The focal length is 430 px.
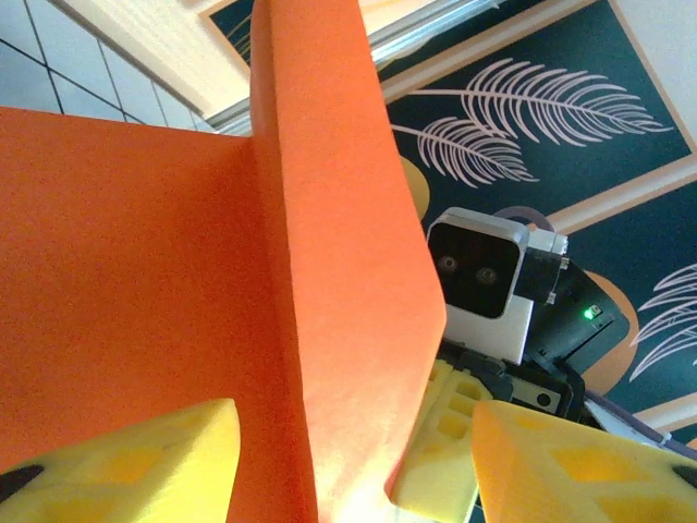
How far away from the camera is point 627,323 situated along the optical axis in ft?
0.87

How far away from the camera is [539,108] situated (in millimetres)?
757

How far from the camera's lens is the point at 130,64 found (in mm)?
572

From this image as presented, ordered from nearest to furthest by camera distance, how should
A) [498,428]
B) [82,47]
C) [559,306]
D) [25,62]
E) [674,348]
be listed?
[498,428] < [559,306] < [25,62] < [82,47] < [674,348]

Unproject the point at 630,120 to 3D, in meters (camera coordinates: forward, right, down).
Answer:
(0.728, 0.484, -0.245)

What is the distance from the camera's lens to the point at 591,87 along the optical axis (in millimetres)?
741

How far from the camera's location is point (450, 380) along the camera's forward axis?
17.8cm

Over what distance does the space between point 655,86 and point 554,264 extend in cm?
75.1

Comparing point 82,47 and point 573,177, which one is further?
point 573,177

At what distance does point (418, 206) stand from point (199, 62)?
1.421 ft

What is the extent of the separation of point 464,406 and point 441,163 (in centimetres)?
67.2

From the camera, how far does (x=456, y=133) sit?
0.78 meters

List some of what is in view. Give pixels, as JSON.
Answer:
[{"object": "sheet", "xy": [143, 251]}]

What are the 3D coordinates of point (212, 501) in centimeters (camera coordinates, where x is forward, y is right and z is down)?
(7.9, -2.5, 4.4)

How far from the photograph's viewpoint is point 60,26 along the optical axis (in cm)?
44.2

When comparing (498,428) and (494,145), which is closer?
(498,428)

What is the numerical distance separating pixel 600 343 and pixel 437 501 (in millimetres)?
182

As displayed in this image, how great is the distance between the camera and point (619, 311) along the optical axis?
0.26 m
